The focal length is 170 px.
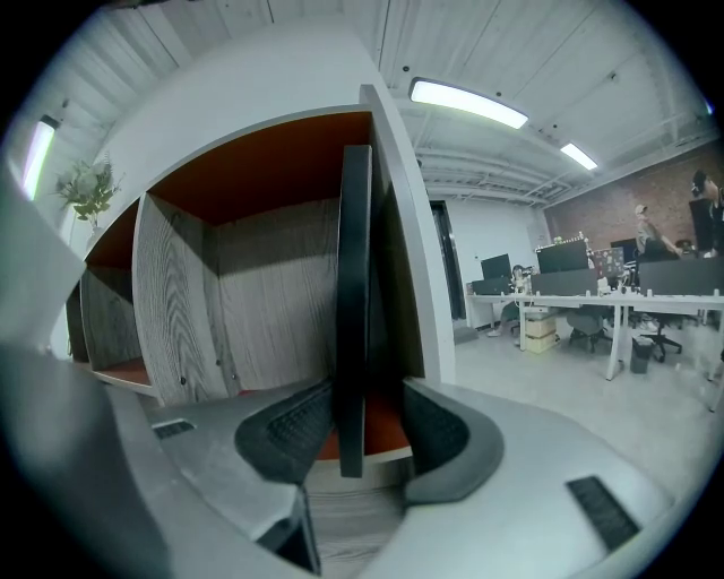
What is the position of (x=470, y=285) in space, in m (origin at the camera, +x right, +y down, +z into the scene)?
(1.866, -0.099, 2.717)

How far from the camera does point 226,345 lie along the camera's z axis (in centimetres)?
20.7

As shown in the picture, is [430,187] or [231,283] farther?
[430,187]

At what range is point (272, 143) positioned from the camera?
11.0 cm

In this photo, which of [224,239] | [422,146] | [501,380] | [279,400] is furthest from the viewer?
[422,146]

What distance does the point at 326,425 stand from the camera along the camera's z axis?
88mm

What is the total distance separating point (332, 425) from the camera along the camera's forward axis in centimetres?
9.4

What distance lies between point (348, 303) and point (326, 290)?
140 millimetres

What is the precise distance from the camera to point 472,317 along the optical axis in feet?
8.815

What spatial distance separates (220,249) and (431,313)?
29.5cm

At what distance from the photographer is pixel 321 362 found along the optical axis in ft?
0.731

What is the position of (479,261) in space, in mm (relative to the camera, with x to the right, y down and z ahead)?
(2149, -548, 2807)

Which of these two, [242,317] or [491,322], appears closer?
[242,317]

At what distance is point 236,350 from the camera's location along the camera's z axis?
213mm

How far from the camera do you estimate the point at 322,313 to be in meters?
0.224

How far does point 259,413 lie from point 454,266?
334.3cm

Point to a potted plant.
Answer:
(91,187)

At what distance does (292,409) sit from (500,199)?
447.6 cm
